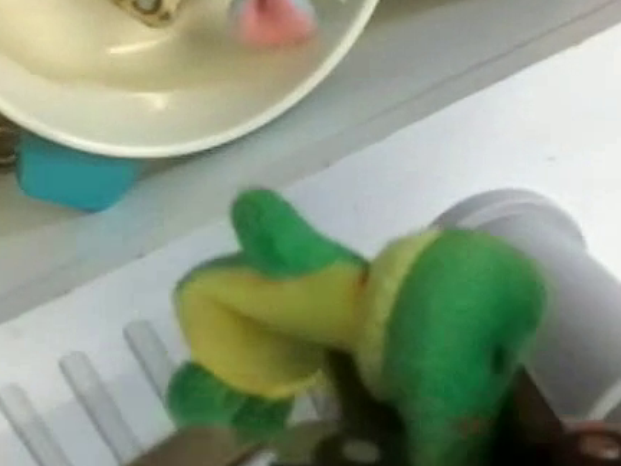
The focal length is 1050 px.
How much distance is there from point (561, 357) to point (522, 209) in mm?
63

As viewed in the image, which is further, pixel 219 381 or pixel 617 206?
pixel 617 206

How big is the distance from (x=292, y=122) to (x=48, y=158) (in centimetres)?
6.6

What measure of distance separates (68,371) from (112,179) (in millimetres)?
53

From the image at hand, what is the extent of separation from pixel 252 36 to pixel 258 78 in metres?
0.01

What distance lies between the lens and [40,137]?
0.878 feet

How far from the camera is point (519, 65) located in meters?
0.27

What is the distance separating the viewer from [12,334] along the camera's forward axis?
0.837 ft

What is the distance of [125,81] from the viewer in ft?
1.00

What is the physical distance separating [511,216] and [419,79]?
0.04 m

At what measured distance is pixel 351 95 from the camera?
290 mm

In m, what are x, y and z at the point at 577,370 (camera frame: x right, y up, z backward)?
(0.054, -0.028, -0.214)

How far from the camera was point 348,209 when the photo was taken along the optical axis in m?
0.27

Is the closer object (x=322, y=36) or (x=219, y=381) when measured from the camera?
(x=219, y=381)

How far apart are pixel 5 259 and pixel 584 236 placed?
15.8 centimetres

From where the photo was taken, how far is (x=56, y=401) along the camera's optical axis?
0.867ft

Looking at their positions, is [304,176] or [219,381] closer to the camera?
[219,381]

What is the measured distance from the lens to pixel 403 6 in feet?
1.06

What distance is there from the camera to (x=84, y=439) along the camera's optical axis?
0.27 m

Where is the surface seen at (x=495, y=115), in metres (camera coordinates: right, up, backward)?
(0.046, 0.029, -0.270)

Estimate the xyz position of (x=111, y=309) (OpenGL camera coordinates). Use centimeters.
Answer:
(-5.0, -1.9, -26.0)
